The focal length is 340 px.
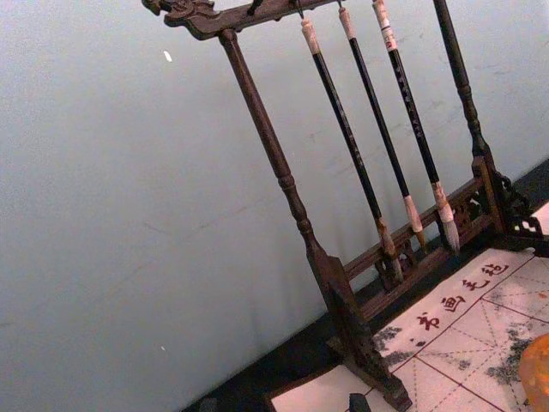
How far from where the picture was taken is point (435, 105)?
0.464 meters

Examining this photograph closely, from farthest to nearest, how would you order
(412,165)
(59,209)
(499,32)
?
1. (499,32)
2. (412,165)
3. (59,209)

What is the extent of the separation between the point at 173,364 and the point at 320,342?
0.161m

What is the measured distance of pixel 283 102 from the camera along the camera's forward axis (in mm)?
381

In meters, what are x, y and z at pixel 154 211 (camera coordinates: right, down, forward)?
(-0.124, 0.011, 0.345)

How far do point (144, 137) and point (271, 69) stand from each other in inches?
6.08

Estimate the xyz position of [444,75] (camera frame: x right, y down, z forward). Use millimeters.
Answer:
(234, -174, 465)

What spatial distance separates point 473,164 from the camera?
33.2cm

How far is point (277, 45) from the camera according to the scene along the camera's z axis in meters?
0.372

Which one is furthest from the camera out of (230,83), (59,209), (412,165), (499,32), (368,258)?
(499,32)

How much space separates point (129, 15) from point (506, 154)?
543mm

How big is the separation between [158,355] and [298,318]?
16.5 centimetres

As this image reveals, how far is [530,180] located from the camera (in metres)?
0.484

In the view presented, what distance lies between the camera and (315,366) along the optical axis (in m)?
0.332

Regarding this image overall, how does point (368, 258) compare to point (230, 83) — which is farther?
point (230, 83)

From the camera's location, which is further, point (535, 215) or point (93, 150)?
point (535, 215)

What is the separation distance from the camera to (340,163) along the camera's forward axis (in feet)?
1.372

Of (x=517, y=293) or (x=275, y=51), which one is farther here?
(x=275, y=51)

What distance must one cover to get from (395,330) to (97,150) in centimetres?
32.6

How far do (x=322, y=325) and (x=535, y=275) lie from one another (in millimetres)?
213

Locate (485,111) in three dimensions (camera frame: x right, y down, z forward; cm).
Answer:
(31.1, -13.3, 49.7)

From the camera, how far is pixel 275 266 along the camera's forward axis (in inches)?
15.61

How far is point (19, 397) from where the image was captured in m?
0.321
